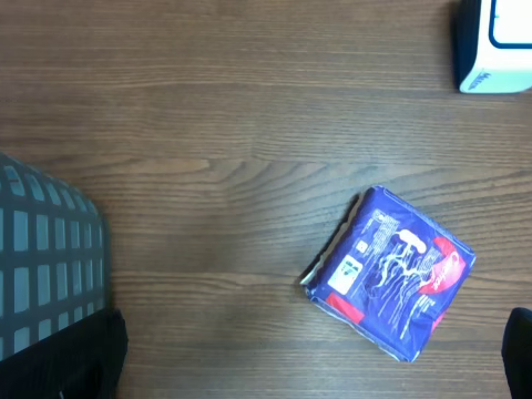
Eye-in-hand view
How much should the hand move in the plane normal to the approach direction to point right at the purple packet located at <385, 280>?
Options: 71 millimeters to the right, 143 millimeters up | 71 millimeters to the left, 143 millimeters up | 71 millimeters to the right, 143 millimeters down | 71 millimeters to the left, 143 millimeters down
71 millimeters to the right, 143 millimeters down
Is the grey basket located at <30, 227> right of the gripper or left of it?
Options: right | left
left
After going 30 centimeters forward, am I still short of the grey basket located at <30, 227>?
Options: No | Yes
No
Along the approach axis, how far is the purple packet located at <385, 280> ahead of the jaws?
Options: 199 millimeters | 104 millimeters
199 millimeters
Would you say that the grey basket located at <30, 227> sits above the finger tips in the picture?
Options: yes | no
yes
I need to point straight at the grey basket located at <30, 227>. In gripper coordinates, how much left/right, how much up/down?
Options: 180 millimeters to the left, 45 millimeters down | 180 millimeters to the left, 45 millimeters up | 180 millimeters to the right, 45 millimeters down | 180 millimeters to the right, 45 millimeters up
180 millimeters to the left, 45 millimeters down
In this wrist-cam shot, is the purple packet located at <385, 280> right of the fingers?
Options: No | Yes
Yes
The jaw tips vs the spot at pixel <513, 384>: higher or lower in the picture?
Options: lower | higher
higher
